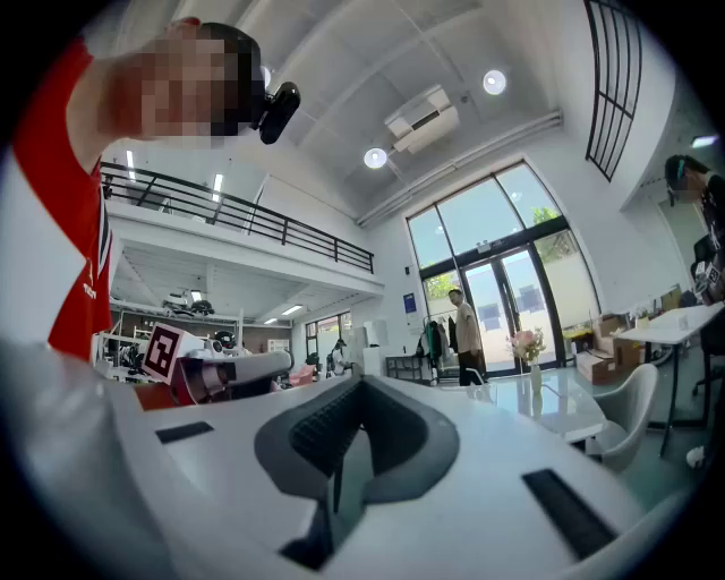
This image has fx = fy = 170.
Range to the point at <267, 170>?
3.51 m
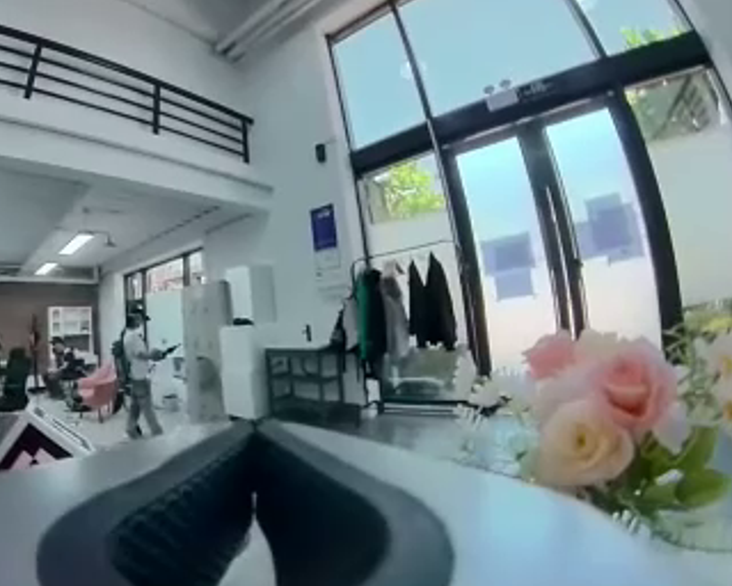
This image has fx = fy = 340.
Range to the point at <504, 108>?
2.91 m
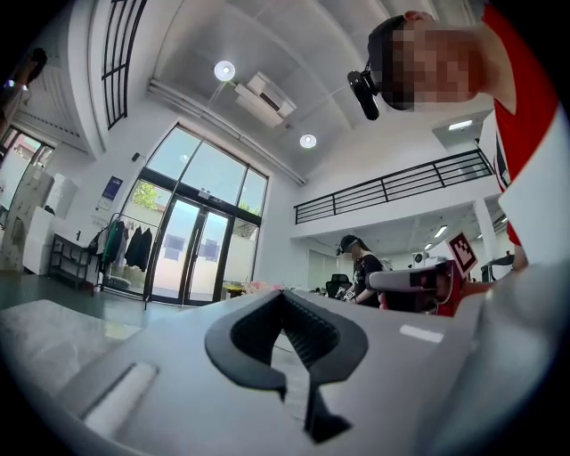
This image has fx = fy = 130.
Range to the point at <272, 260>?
4.13 m
